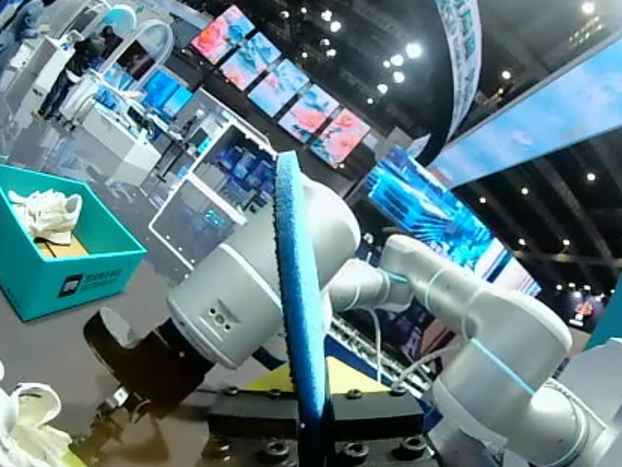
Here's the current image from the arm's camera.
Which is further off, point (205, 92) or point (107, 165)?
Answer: point (205, 92)
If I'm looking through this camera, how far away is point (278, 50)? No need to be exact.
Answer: 640 cm
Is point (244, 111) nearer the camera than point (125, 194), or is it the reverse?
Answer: point (125, 194)
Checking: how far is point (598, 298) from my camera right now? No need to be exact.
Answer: 437 cm
